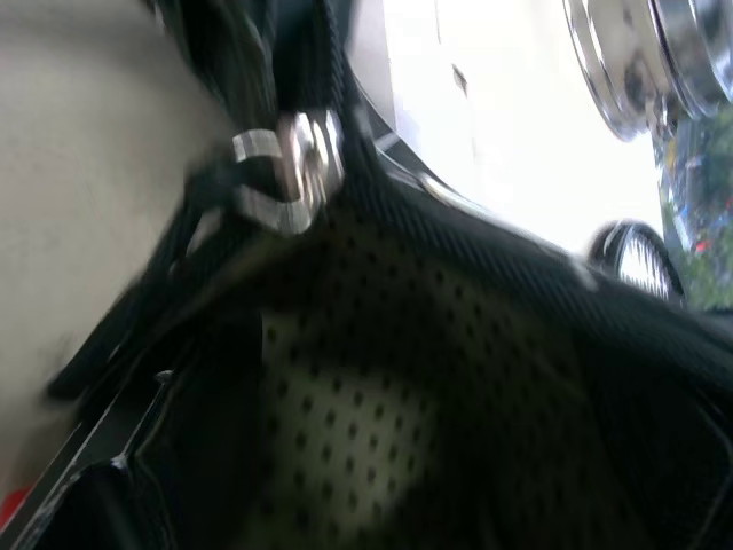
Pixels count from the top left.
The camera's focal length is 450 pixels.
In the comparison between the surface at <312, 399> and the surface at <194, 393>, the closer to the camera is the surface at <194, 393>.
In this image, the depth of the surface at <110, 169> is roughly 99 millimeters.
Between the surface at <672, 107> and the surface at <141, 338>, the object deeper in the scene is the surface at <672, 107>.
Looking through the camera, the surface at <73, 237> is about 91 millimeters away.
